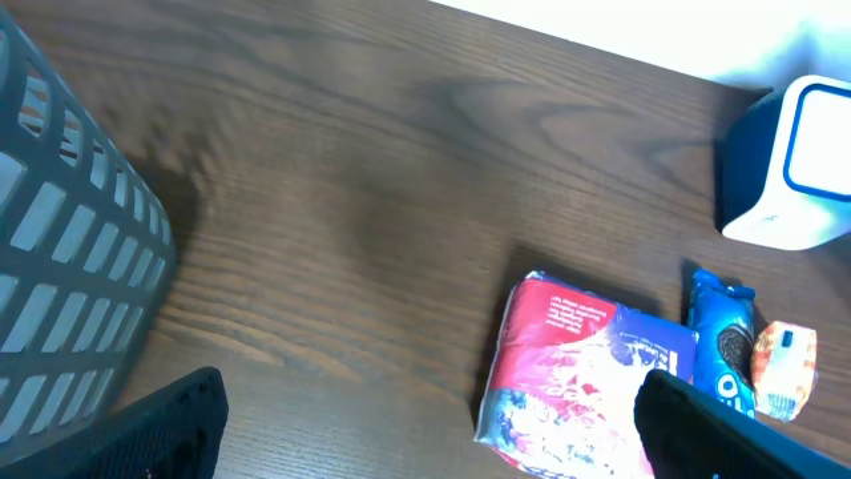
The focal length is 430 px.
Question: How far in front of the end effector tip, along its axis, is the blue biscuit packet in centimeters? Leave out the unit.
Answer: 21.0

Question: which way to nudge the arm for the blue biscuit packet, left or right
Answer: right

